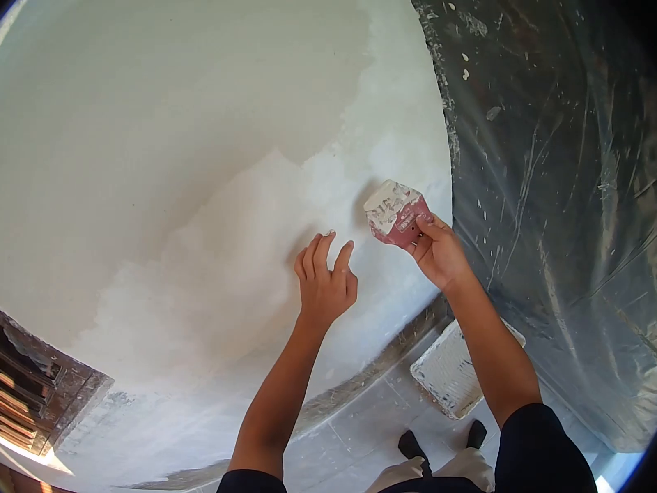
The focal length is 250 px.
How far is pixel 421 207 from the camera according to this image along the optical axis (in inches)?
14.91

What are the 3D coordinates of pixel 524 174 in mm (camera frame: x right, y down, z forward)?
(410, -150, 389)

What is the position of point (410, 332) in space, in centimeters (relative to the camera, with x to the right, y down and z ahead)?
(37.2, 38.1, 104.4)

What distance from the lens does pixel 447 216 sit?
67.9 centimetres

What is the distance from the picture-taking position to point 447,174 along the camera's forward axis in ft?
1.886

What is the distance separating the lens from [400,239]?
39.4cm

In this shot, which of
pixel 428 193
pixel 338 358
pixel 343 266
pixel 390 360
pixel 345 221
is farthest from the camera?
pixel 390 360

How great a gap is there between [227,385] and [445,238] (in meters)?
0.558

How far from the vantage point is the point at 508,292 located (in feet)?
2.246

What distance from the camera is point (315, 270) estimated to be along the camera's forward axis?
14.39 inches

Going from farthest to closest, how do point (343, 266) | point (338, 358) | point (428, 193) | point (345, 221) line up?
point (338, 358) → point (428, 193) → point (345, 221) → point (343, 266)

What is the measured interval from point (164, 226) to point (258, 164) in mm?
149

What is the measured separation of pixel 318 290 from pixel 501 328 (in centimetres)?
28.3

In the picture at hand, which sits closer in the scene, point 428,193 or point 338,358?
point 428,193

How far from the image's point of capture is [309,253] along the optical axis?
362mm

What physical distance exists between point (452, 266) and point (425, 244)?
71 mm

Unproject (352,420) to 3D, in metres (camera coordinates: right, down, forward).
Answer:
(0.147, 0.933, 1.119)

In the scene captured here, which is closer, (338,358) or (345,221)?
(345,221)

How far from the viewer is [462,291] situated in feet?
1.040

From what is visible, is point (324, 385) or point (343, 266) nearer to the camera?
point (343, 266)

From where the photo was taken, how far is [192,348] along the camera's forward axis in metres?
0.387

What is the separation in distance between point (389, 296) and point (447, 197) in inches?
12.97

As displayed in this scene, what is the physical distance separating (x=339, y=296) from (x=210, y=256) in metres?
0.203
